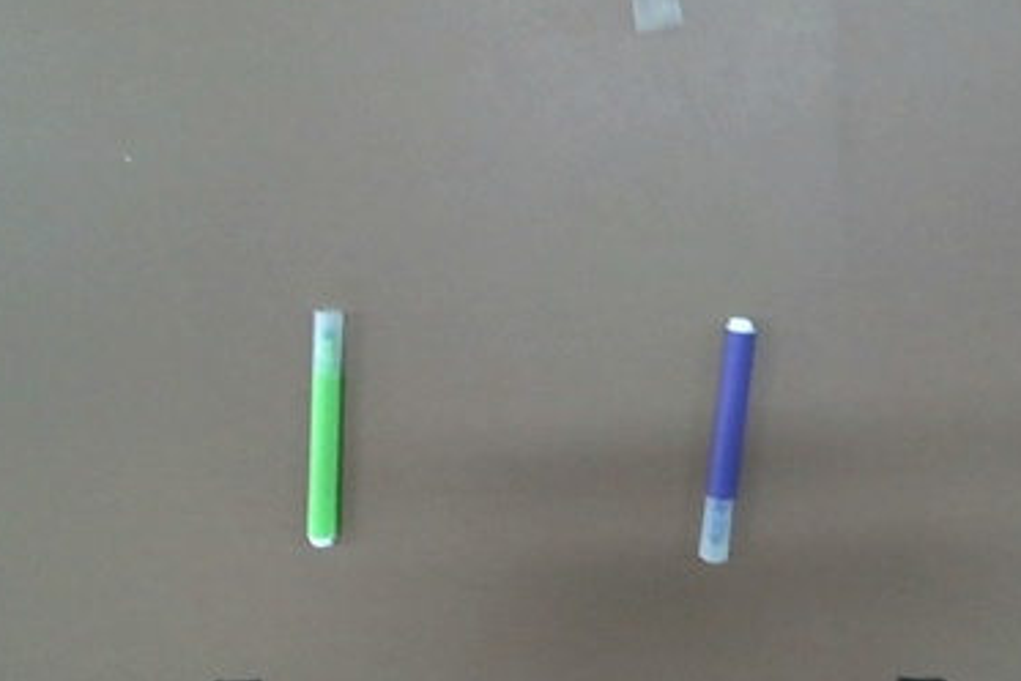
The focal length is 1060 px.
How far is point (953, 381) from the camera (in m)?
0.559
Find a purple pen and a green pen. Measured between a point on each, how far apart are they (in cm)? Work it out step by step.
Purple pen: at (726, 441), depth ≈ 56.5 cm
Green pen: at (329, 430), depth ≈ 58.1 cm
Gap in the image plane ≈ 21.6 cm
Depth gap = 58.1 − 56.5 = 1.6 cm
Straight-line distance = √(gap in the image plane² + depth gap²) = √(21.6² + 1.6²) = 21.7 cm
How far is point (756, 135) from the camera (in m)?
0.555
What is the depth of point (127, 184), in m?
0.585
